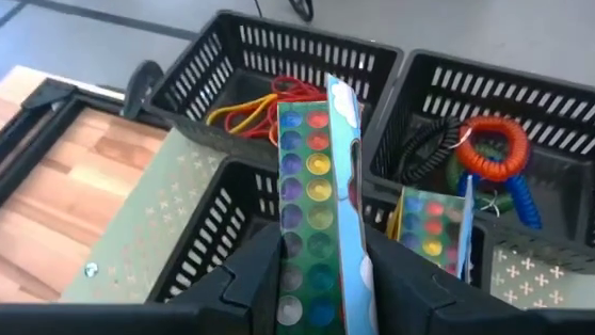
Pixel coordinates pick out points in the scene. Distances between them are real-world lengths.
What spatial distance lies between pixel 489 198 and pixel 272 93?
18.7cm

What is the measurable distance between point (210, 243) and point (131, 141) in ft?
1.13

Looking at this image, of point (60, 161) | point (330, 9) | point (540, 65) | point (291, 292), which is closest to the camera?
point (291, 292)

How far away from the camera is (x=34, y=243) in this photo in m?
0.41

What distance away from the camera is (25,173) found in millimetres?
465

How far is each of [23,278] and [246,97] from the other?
345 millimetres

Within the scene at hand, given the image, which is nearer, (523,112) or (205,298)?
(205,298)

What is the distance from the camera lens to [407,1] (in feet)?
6.36

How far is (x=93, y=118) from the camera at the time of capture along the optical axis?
0.51 metres

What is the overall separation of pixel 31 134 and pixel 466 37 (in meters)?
1.87

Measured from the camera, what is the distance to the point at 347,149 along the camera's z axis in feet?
0.33

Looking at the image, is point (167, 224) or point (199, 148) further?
point (199, 148)

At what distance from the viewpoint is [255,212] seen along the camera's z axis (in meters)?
0.24

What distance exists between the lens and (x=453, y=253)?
0.420 ft

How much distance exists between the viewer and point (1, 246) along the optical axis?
1.357ft

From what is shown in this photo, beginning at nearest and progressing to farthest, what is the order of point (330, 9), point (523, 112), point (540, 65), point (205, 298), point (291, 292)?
point (205, 298) < point (291, 292) < point (523, 112) < point (540, 65) < point (330, 9)

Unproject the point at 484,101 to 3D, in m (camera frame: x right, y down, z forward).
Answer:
(0.133, -0.047, 0.248)

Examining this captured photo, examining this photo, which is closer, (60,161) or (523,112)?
(523,112)

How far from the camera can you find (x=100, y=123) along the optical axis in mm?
507

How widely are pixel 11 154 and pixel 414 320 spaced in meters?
0.58

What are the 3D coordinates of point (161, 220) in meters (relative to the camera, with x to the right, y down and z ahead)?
(-0.101, 0.039, 0.253)

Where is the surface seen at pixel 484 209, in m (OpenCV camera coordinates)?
(0.121, 0.027, 0.223)

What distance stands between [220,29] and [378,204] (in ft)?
0.65
